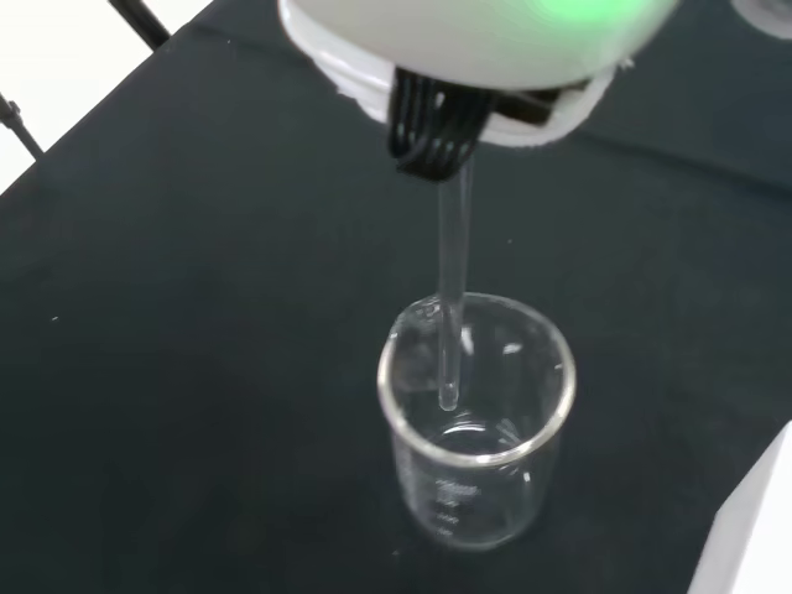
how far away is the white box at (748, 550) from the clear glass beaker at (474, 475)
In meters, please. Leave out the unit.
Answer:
0.086
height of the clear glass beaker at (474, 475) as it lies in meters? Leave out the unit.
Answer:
0.097
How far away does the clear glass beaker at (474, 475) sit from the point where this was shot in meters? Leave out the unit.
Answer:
0.255
